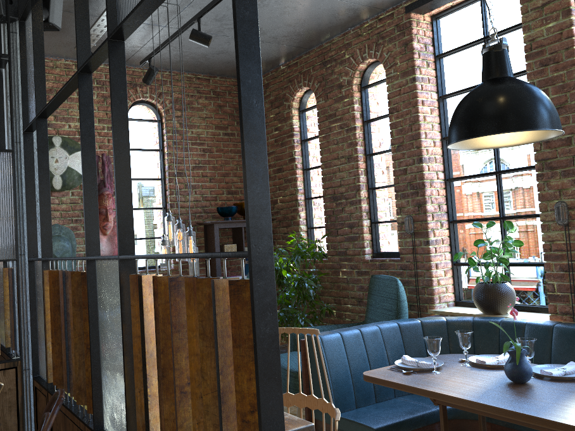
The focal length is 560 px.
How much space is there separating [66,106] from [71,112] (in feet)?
0.26

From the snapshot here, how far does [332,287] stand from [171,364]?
418 cm

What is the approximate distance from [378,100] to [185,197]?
221 cm

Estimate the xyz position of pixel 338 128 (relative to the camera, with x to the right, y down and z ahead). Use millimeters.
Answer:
(473, -824, 5326)

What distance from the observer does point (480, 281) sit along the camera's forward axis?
14.8ft

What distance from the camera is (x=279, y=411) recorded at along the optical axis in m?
1.04

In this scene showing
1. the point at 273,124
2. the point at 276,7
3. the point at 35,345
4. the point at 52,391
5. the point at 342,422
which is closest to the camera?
the point at 52,391

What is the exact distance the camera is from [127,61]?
17.9ft

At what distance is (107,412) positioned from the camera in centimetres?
183

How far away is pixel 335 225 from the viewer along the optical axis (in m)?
5.41

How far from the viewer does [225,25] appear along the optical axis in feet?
15.7

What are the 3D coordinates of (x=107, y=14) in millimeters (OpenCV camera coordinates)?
(-546, -608, 1639)

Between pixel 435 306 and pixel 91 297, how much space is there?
3.24 metres

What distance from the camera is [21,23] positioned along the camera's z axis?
9.17 feet

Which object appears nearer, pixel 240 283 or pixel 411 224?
pixel 240 283

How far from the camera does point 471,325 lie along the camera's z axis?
3934 mm

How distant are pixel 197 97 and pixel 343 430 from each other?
392cm

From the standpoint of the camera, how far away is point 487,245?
445 centimetres

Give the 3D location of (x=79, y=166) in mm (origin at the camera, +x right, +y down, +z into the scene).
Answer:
(-1963, -460, 5104)

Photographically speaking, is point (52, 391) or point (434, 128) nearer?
point (52, 391)

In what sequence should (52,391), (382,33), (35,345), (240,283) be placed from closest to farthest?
1. (240,283)
2. (52,391)
3. (35,345)
4. (382,33)

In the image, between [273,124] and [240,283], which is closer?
[240,283]

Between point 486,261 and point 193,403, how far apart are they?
3.22 m
